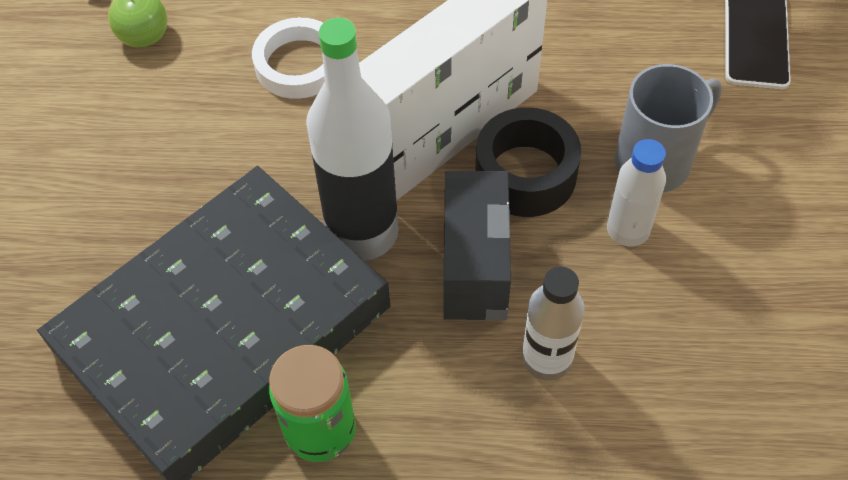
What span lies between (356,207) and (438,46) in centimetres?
17.7

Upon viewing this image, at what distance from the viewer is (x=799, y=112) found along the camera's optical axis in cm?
118.3

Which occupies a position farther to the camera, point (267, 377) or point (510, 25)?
point (510, 25)

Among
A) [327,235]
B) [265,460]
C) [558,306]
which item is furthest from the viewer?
[327,235]

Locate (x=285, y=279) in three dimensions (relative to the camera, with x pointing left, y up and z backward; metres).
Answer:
(0.134, -0.038, -1.021)

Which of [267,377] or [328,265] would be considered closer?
[267,377]

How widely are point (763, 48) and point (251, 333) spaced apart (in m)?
0.679

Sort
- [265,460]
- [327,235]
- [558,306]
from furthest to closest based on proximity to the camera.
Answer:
[327,235] > [265,460] > [558,306]

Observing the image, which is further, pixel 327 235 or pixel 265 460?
pixel 327 235

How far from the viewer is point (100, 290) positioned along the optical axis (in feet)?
3.343

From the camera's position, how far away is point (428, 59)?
40.01 inches

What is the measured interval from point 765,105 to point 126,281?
2.367 feet

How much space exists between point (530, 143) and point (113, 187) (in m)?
0.458

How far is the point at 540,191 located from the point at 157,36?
1.621ft

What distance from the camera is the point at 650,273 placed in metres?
1.076

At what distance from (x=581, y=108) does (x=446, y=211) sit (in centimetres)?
25.8

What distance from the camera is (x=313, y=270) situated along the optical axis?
102.6cm

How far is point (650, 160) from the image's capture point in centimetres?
98.7

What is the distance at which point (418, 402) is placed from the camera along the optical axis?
1006 mm

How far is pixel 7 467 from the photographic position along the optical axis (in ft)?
3.213

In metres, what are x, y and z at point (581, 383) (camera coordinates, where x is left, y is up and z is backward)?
(-0.152, -0.138, -1.013)

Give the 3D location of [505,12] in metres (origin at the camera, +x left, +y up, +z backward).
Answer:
(-0.081, 0.226, -1.047)

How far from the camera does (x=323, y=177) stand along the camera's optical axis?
98.2cm
